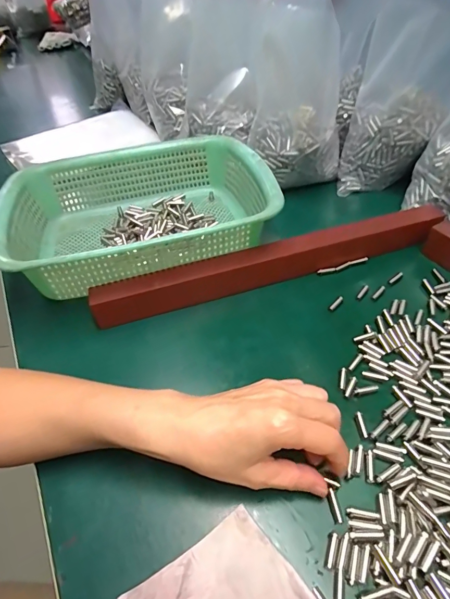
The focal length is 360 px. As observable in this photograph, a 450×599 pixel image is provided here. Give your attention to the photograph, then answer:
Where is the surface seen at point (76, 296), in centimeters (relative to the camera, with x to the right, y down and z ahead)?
(-15.4, -0.3, 37.6)

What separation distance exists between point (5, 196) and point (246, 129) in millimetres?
346

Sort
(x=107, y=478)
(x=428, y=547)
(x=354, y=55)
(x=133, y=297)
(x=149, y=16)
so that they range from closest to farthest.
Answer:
(x=428, y=547)
(x=107, y=478)
(x=133, y=297)
(x=354, y=55)
(x=149, y=16)

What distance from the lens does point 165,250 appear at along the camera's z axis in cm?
35.9

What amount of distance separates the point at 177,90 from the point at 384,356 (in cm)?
55.5

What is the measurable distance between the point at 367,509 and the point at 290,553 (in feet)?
0.19

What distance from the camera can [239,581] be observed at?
224 millimetres

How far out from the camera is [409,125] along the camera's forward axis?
455 millimetres

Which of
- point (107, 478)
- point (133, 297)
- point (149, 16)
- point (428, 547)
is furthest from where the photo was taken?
point (149, 16)

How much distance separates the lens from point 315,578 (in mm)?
226

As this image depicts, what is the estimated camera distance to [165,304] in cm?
37.6

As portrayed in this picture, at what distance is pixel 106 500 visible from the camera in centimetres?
25.9

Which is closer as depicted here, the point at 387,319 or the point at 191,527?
the point at 191,527

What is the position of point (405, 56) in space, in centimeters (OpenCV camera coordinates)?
(20.6, -27.8, 40.8)

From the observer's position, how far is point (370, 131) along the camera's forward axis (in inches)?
18.50

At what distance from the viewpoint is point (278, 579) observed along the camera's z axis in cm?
22.3

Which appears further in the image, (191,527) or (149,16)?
(149,16)

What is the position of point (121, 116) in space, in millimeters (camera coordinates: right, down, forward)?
(-204, -360, 710)

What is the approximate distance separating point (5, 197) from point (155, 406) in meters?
0.31

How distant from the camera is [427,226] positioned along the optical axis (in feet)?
1.32

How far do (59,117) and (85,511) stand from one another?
838mm

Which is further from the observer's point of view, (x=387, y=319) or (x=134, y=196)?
(x=134, y=196)

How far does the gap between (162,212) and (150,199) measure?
4.2 centimetres
